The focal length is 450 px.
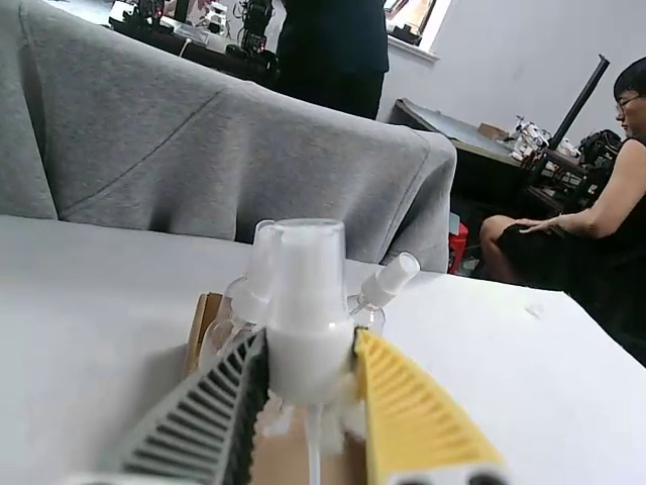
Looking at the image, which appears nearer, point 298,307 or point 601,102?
point 298,307

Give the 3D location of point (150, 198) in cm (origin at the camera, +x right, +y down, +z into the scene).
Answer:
(-17.7, -4.8, 46.9)

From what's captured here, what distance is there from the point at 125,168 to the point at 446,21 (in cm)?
228.6

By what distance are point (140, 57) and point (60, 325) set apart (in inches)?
9.15

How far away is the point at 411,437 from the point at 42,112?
44.1cm

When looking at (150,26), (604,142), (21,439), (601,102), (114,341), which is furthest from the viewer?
(601,102)

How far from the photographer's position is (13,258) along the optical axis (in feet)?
1.31

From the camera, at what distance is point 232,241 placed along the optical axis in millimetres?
534

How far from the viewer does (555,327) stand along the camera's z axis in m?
0.62

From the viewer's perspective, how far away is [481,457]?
80 millimetres

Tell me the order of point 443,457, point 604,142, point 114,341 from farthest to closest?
point 604,142 → point 114,341 → point 443,457

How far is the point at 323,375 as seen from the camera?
0.12 m

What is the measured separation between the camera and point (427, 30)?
231.3 cm

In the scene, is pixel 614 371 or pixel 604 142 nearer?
pixel 614 371

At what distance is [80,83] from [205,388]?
1.276 feet

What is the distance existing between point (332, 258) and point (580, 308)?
72.2cm

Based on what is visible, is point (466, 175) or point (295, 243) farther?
point (466, 175)

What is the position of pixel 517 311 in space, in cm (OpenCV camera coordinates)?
(26.7, 9.2, 63.0)

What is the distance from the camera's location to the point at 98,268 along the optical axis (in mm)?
423

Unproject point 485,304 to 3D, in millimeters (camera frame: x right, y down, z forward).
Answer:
(218, 81, 616)

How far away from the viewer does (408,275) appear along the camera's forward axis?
0.31m

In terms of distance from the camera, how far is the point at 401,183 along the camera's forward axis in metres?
0.51

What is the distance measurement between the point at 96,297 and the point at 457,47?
2.42m
